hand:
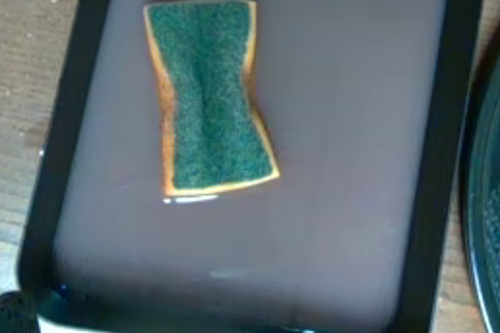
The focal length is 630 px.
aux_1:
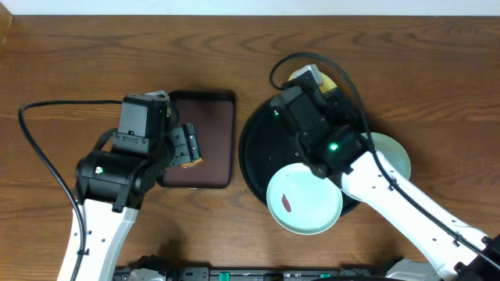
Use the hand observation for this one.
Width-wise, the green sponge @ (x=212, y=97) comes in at 4 cm.
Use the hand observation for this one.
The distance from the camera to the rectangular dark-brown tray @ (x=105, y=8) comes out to 32 cm.
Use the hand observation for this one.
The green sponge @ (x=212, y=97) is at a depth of 30 cm.
